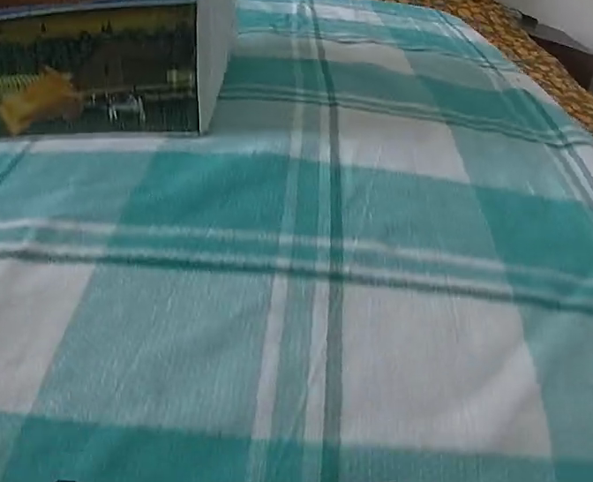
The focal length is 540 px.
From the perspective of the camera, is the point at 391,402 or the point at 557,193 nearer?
the point at 391,402

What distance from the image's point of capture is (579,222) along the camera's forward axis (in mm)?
282

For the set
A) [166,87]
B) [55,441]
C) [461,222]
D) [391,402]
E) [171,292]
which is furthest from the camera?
[166,87]

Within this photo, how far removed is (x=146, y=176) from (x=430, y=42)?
0.392 m

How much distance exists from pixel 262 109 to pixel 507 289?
19.3 cm

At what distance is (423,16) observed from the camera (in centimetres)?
65.6

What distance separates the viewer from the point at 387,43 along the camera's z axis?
51.1cm

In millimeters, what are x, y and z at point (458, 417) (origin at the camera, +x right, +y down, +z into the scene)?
(56, 57, 170)

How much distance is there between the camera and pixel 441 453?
6.20 inches

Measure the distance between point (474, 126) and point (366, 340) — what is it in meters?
0.233

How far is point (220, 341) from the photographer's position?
7.31 inches

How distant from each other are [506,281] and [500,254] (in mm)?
20

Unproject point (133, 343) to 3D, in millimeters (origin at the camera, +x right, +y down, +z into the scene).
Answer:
(-57, 35, 181)

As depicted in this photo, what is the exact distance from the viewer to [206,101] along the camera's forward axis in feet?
0.989

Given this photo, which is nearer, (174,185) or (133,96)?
(174,185)

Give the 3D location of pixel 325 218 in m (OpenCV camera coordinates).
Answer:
(0.013, -0.011, 0.253)

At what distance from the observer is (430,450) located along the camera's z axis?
0.519ft

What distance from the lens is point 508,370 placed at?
0.619 feet

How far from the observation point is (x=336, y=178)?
283 millimetres

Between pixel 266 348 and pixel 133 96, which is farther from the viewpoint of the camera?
pixel 133 96

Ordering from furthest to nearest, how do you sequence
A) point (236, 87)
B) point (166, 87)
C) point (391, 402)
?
1. point (236, 87)
2. point (166, 87)
3. point (391, 402)

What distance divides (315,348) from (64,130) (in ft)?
0.687

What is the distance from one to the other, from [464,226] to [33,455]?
0.216 m
